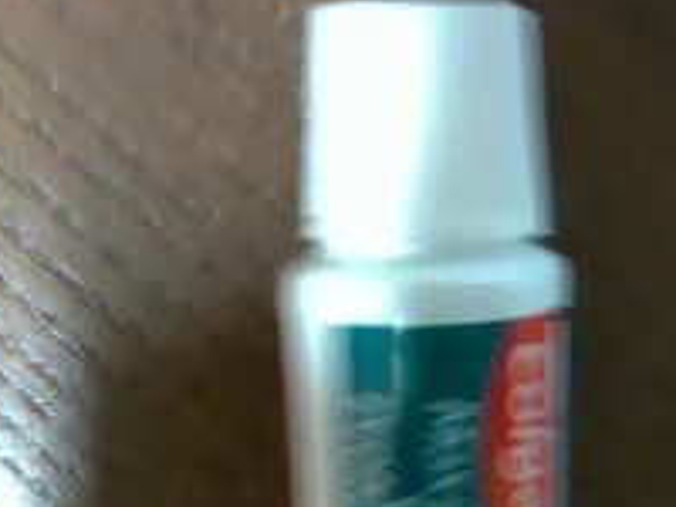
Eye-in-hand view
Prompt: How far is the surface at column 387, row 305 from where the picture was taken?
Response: roughly 77 mm

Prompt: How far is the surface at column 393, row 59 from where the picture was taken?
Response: roughly 80 mm

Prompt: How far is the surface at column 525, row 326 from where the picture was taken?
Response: roughly 78 mm

